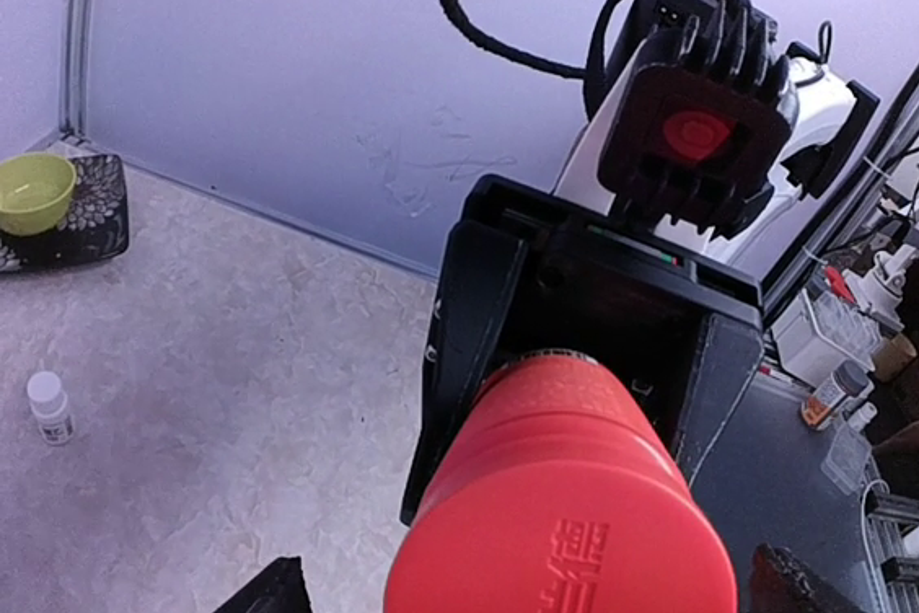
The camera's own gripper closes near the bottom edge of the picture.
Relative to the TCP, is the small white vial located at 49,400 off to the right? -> no
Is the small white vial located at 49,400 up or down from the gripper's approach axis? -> down
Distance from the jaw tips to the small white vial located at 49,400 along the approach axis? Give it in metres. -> 0.194 metres
